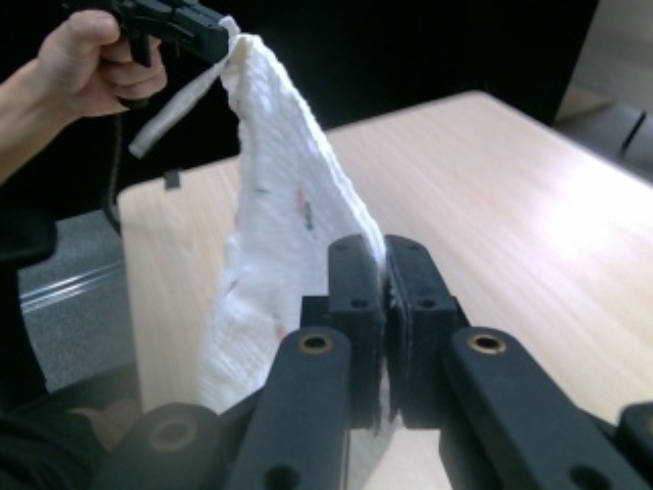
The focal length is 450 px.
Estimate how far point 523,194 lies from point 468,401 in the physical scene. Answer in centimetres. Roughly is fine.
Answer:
approx. 52 centimetres
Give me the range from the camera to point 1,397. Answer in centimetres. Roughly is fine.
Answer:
approx. 56 centimetres
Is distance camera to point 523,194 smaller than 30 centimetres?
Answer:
no
